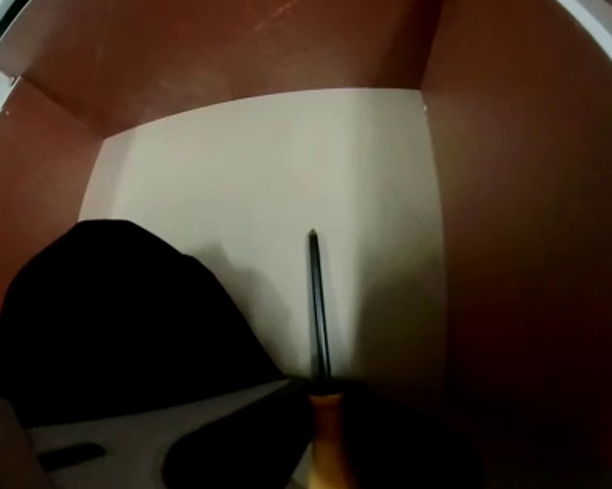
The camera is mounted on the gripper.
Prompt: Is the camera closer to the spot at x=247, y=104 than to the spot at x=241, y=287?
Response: No.

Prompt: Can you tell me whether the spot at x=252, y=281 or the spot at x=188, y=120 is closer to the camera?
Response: The spot at x=252, y=281.

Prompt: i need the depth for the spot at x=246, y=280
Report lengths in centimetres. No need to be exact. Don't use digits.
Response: Thirteen centimetres.

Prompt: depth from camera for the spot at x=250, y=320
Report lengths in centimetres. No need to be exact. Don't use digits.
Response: Twelve centimetres.

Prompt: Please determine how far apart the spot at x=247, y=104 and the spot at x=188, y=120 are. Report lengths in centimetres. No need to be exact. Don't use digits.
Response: Five centimetres.

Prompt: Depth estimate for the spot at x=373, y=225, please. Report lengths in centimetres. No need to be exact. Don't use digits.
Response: Twelve centimetres.

